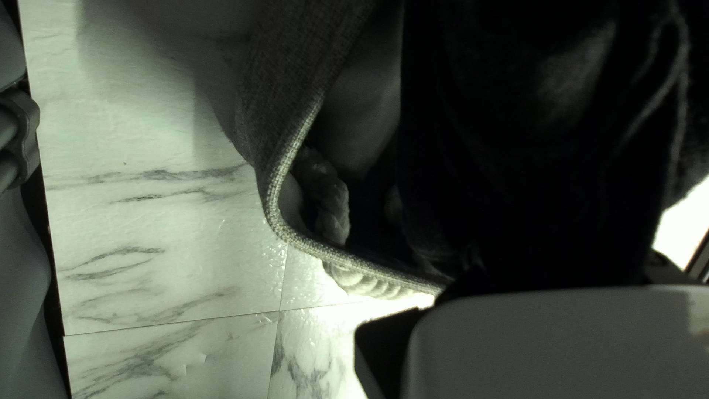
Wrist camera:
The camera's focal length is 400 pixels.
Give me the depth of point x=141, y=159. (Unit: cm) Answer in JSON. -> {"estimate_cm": 25.1}
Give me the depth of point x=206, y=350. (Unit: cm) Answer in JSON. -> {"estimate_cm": 33.3}
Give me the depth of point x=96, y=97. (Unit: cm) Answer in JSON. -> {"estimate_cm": 22.7}
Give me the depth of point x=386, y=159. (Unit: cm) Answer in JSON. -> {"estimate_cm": 31.1}
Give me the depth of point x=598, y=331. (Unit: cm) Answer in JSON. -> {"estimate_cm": 6.9}
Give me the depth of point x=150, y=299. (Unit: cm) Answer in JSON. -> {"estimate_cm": 29.4}
